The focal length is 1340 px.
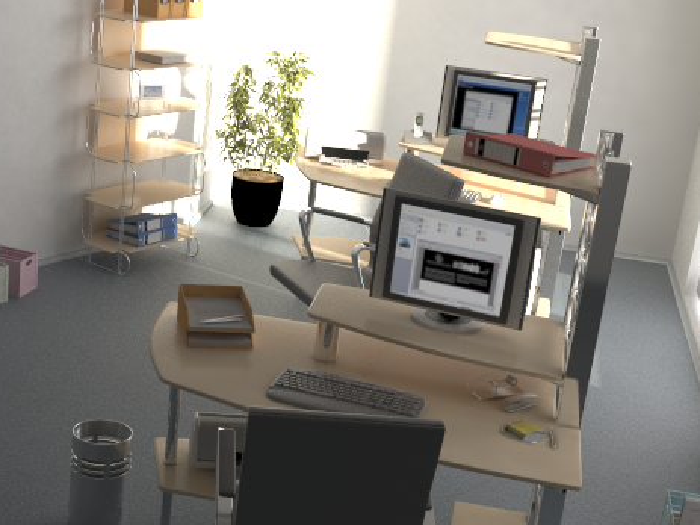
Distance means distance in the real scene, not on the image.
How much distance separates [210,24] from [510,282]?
4.34m

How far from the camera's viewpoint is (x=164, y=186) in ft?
25.2

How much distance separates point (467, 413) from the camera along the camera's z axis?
418 cm

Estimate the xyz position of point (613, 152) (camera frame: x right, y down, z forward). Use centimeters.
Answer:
(84, -35, 440)

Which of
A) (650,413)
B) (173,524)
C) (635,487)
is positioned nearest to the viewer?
(173,524)

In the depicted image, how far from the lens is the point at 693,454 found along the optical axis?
591 cm

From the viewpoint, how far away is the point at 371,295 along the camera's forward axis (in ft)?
14.8

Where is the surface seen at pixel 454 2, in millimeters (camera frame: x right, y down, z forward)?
(638, -1606, 8482)

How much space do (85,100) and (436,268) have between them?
3.48 metres

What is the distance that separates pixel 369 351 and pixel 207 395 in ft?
2.37

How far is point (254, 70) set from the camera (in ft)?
26.9

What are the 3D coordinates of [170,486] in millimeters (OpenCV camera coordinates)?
(-602, 750, 4432)

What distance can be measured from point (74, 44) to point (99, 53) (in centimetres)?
19

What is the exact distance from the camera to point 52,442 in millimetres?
5254

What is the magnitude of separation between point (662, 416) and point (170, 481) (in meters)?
2.74

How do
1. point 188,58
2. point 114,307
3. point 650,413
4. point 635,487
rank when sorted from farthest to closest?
point 188,58 > point 114,307 > point 650,413 > point 635,487

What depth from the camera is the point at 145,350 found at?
248 inches

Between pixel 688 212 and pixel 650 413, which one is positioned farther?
pixel 688 212

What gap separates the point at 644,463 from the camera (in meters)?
5.76

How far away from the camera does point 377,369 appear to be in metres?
4.44

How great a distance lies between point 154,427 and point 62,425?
380 mm

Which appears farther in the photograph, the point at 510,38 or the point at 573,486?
the point at 510,38

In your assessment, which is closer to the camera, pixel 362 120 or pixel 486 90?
pixel 486 90
